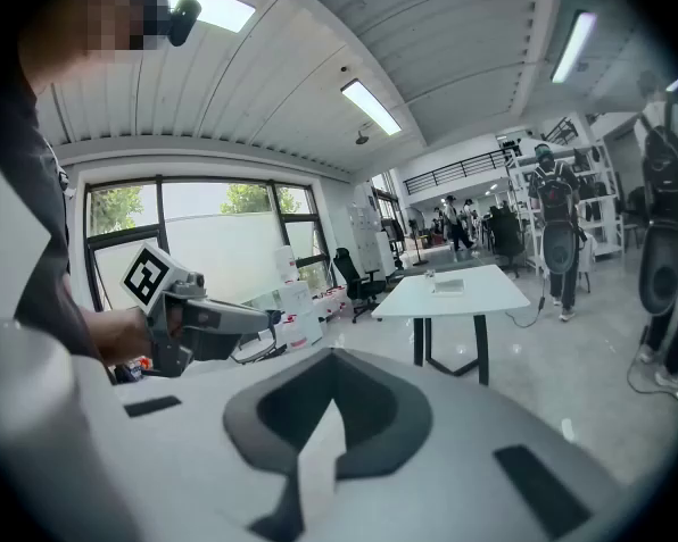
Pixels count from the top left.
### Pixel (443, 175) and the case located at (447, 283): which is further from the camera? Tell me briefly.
Of the two, pixel (443, 175) and the case located at (447, 283), the farther is pixel (443, 175).

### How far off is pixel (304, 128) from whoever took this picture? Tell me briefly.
The range from the camera to pixel (304, 128) is 1.94 metres.

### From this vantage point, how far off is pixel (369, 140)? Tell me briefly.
From where the picture was taken, pixel (369, 140) is about 2.57 metres away.

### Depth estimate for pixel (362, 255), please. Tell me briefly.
The distance from the camera to pixel (362, 255) is 3.13 metres.

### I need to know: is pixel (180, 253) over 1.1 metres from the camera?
Yep

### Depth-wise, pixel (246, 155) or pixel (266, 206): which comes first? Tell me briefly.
Between pixel (266, 206) and pixel (246, 155), the nearer to the camera turns out to be pixel (246, 155).

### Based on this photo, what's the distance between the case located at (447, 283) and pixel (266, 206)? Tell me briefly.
distance from the case located at (447, 283) to pixel (266, 206) is roughly 2.77 metres

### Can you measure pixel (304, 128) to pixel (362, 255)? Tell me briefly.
The distance separating pixel (304, 128) and pixel (362, 255) is roughly 2.25 metres.

